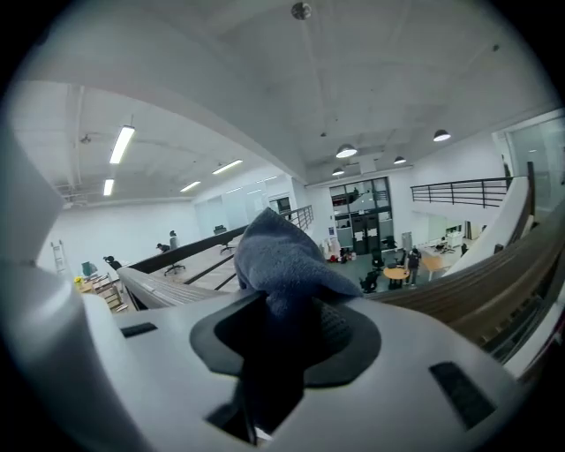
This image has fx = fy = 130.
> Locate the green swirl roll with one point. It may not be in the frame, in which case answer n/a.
n/a
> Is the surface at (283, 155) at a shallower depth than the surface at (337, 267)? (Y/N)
Y
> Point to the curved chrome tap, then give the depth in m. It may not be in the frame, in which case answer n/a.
n/a
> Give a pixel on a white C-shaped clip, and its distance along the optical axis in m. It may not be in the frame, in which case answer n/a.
n/a
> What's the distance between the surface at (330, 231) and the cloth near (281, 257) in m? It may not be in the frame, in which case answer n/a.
~8.19 metres
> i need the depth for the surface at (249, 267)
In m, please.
~0.10 metres
